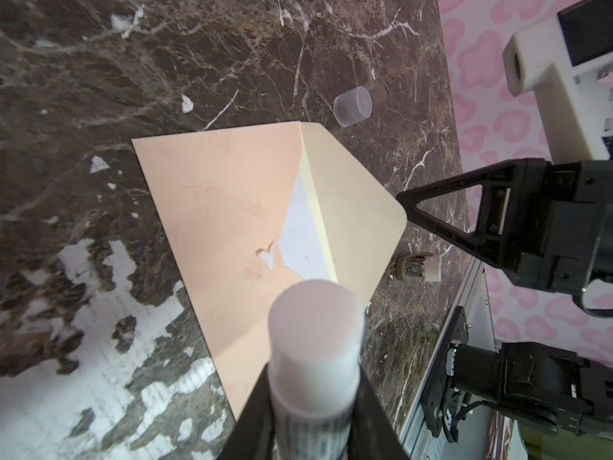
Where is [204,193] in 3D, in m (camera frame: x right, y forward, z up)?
(-0.056, 0.144, 0.019)

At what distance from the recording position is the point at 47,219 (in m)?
0.10

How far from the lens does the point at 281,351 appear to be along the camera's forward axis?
56 mm

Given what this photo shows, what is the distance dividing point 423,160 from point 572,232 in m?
0.27

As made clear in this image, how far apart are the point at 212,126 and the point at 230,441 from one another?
0.459ft

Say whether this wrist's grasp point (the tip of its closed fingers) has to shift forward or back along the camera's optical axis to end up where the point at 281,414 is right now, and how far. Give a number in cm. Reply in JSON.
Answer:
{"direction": "back", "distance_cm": 2.9}

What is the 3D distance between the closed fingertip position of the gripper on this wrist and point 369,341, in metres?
0.18

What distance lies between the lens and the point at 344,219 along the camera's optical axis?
231 mm

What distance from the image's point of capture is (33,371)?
98mm

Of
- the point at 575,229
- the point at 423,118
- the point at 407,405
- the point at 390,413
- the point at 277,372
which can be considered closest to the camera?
the point at 277,372

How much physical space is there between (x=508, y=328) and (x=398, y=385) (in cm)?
53.6

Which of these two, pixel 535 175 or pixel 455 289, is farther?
pixel 455 289

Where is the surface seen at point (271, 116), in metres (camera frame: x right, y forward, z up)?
(-0.024, 0.179, 0.073)

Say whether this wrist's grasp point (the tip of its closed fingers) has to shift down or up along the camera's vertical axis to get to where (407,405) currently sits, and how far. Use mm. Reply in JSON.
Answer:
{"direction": "down", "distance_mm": 150}

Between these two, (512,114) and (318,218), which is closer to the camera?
(318,218)

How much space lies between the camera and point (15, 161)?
9.6 centimetres

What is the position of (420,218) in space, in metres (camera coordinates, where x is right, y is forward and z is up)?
(0.085, 0.190, 0.008)

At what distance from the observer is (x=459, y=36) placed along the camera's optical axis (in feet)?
1.60

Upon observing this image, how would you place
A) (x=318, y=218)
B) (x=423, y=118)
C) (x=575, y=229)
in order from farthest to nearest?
(x=423, y=118) > (x=318, y=218) > (x=575, y=229)

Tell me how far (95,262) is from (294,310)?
0.327 ft

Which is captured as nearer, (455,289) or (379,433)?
(379,433)

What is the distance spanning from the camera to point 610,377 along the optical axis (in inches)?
10.98

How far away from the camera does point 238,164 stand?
0.516ft

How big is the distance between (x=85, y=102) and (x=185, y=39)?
0.06 m

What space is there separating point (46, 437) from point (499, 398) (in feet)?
1.42

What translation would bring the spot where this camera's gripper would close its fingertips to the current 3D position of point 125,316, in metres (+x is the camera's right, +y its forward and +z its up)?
(-0.083, 0.024, 0.014)

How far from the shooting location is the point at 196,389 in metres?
0.14
